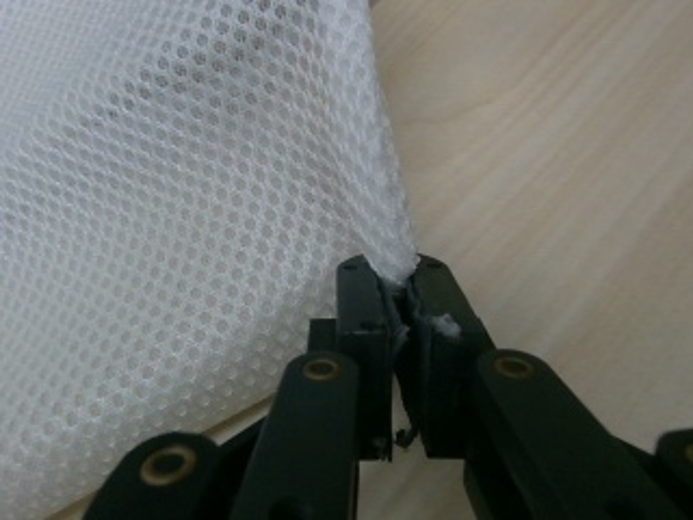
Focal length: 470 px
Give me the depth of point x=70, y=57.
6.2 inches.
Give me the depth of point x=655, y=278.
5.1 inches.
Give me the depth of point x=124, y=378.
4.4 inches.
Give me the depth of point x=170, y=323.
4.5 inches.
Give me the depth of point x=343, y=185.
4.3 inches.
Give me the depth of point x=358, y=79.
4.2 inches.
